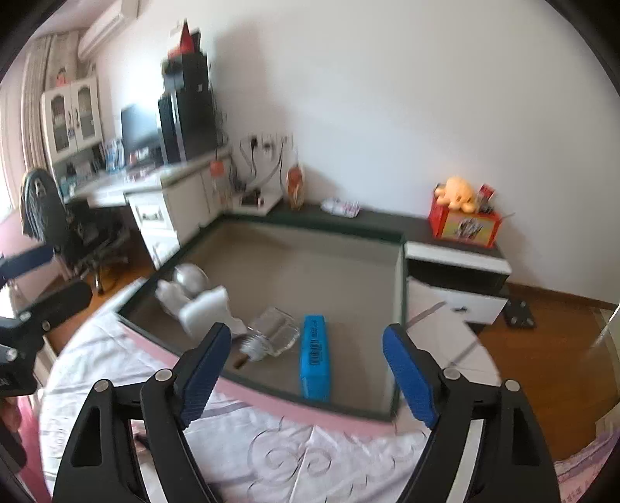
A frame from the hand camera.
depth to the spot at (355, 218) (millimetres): 1124
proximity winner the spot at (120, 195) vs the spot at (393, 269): spot at (393, 269)
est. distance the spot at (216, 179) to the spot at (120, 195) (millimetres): 519
